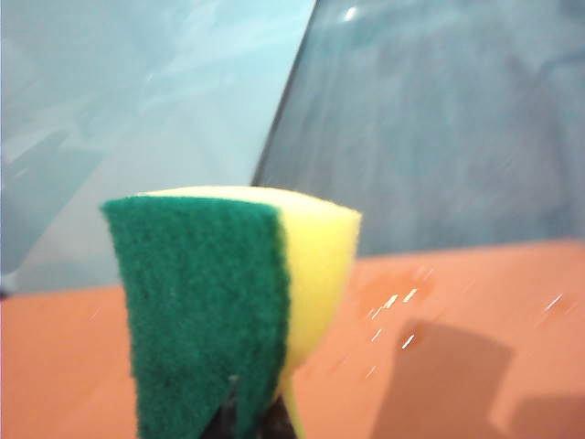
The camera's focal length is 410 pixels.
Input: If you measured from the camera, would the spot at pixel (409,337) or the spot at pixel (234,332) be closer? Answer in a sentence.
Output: Between the spot at pixel (409,337) and the spot at pixel (234,332), the lens is nearest to the spot at pixel (234,332).
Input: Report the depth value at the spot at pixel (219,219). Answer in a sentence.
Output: From the viewpoint of this photo, the spot at pixel (219,219) is 3.8 in away.
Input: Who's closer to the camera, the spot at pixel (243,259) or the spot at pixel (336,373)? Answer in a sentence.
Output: Of the spot at pixel (243,259) and the spot at pixel (336,373), the shallower in depth is the spot at pixel (243,259).
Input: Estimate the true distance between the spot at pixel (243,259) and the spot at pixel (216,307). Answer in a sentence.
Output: In the real scene, the spot at pixel (243,259) and the spot at pixel (216,307) are separated by 0.6 in, point to point.
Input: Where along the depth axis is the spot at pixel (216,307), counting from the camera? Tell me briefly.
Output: The depth of the spot at pixel (216,307) is 4.0 in.
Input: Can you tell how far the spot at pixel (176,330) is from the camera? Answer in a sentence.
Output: The camera sees the spot at pixel (176,330) at a depth of 4.3 in.
